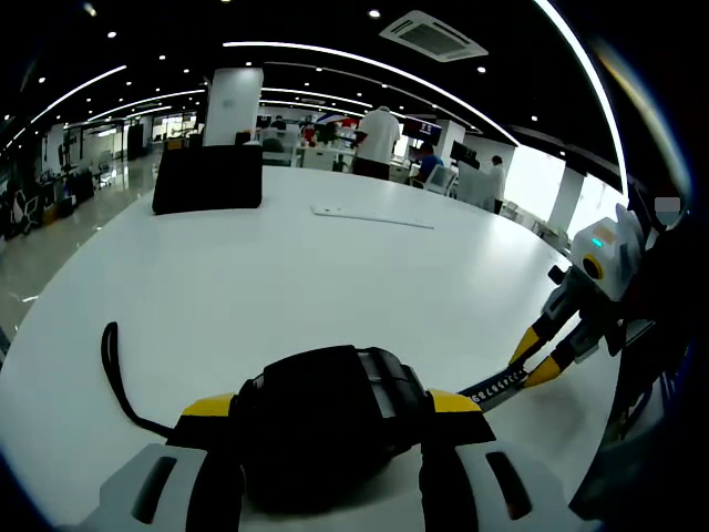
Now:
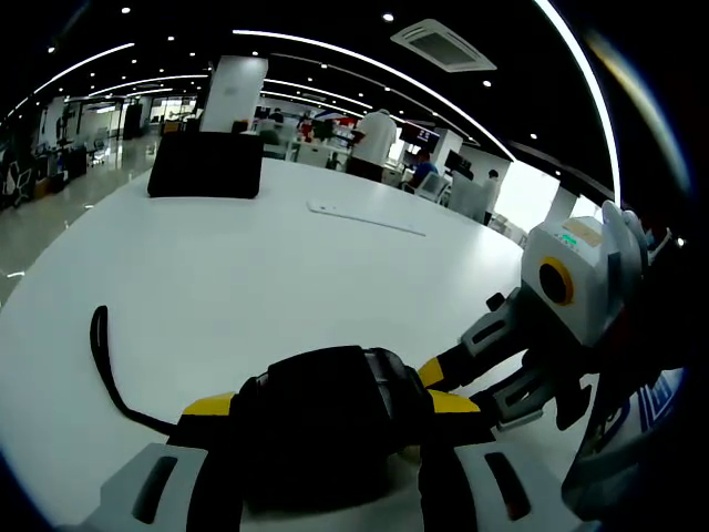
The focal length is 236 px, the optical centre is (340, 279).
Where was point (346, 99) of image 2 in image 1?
[345, 100]
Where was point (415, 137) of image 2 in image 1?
[418, 132]
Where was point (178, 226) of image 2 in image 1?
[184, 241]
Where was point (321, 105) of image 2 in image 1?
[321, 109]
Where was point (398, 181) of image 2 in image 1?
[405, 177]
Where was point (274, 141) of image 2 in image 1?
[278, 148]
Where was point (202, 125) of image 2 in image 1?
[205, 140]
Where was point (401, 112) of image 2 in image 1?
[401, 108]
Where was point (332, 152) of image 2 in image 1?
[338, 154]
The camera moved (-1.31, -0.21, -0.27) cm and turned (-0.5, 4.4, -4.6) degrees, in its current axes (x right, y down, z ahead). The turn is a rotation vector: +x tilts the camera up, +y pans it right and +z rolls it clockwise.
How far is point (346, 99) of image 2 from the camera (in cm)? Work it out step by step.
In image 1: (345, 100)
Lens distortion: too large to triangulate
Estimated depth ≈ 509.0 cm
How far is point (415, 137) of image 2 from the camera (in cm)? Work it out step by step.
In image 1: (418, 132)
Lens distortion: too large to triangulate
Estimated depth ≈ 331.5 cm
